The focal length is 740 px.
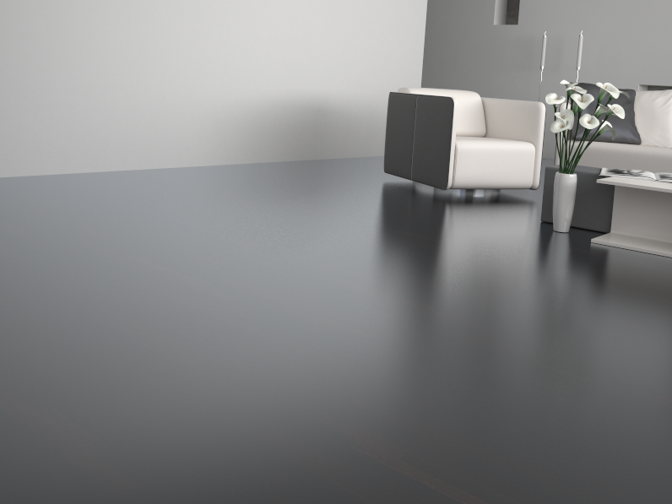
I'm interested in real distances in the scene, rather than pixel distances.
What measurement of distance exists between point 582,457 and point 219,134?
14.9ft

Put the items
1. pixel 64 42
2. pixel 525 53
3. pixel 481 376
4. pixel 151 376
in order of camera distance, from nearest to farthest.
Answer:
pixel 151 376 → pixel 481 376 → pixel 64 42 → pixel 525 53

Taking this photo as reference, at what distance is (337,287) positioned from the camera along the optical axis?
2.66 metres

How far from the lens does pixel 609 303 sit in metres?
2.71

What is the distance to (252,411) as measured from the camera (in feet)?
5.48

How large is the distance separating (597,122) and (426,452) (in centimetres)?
252

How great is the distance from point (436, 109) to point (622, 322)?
2.68 meters

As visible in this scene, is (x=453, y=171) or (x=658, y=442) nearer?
(x=658, y=442)

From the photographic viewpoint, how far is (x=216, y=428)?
5.20 feet

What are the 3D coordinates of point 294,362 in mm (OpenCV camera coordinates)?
(-108, 277, 1957)

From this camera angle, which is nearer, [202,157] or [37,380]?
[37,380]

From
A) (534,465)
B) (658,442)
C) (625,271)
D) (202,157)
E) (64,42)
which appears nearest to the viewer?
(534,465)

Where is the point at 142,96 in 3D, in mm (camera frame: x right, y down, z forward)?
(-1367, -1086, 5105)

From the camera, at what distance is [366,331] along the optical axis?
7.32ft

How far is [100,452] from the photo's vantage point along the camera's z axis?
146 centimetres

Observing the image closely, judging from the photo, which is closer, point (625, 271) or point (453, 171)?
point (625, 271)

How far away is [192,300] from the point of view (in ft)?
7.86

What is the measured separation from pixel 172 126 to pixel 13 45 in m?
1.32

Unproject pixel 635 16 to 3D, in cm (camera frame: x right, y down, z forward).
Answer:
(308, -241, 748)

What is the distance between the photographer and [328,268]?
115 inches

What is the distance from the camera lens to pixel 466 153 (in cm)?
485

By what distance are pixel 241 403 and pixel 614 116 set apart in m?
4.77

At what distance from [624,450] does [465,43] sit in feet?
25.5
